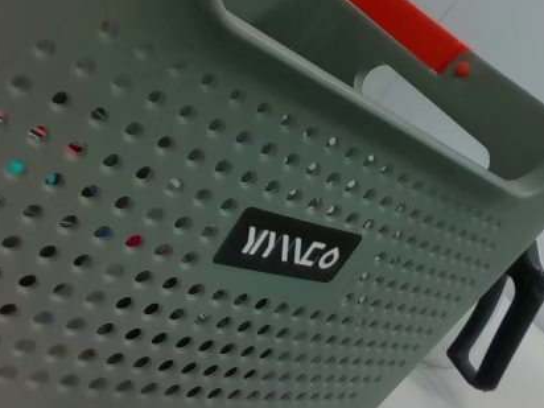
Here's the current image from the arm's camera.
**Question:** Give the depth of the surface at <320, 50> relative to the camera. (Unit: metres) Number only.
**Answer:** 0.505

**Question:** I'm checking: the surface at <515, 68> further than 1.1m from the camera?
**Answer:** No

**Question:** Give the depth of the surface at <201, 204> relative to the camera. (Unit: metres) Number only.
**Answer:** 0.227

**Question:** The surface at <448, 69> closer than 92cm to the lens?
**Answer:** Yes

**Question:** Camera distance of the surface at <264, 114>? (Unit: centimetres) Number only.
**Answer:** 21.7

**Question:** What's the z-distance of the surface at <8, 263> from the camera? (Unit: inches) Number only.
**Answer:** 8.2

